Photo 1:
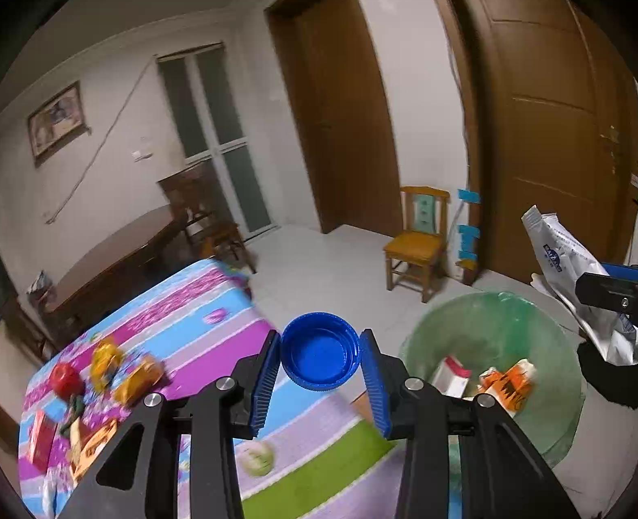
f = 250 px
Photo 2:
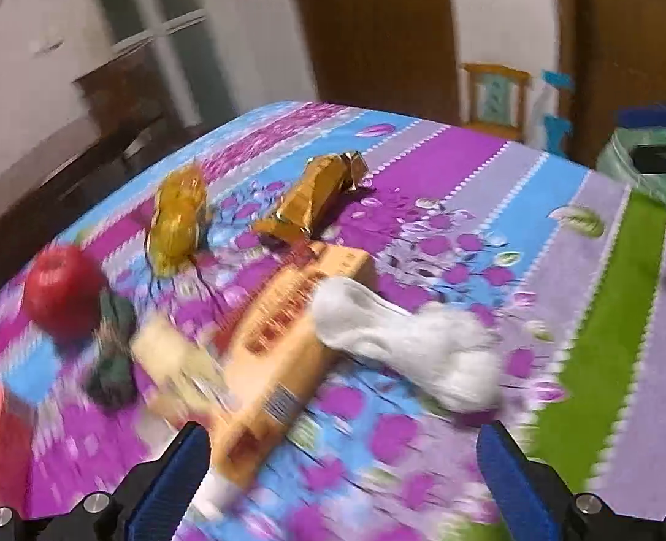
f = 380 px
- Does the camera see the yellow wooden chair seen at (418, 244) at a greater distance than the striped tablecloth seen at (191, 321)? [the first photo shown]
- yes
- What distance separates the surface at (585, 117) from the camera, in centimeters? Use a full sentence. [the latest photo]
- The photo places the surface at (585, 117) at a depth of 117.2 cm.
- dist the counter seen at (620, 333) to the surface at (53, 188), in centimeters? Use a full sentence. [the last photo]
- Going straight from the counter seen at (620, 333) to the surface at (53, 188) covers 100.9 cm.
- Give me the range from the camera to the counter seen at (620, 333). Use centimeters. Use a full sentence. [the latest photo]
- The counter seen at (620, 333) appears at a camera distance of 15.8 cm.
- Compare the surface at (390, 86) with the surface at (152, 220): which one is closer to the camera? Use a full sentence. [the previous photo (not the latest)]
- Weighing the surface at (390, 86) against the surface at (152, 220) for camera distance, the nearer is the surface at (390, 86).
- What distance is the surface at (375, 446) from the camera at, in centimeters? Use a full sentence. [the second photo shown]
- The estimated depth of the surface at (375, 446) from the camera is 14.7 cm.
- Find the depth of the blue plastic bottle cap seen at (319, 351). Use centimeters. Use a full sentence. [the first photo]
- Relative to the camera, the blue plastic bottle cap seen at (319, 351) sits at a depth of 11.5 cm.
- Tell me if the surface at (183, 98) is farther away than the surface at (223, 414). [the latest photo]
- yes
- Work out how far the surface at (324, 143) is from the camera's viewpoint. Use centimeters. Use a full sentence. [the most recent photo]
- The surface at (324, 143) is at a depth of 38.6 cm.
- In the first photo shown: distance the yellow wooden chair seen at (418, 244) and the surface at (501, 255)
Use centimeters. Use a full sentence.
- Between the yellow wooden chair seen at (418, 244) and the surface at (501, 255), the distance is 51.7 cm.
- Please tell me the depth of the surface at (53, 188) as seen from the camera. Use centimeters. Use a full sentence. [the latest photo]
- The depth of the surface at (53, 188) is 69.8 cm.
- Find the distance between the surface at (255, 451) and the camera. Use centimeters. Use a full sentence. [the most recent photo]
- The surface at (255, 451) lies at roughly 14.2 cm from the camera.
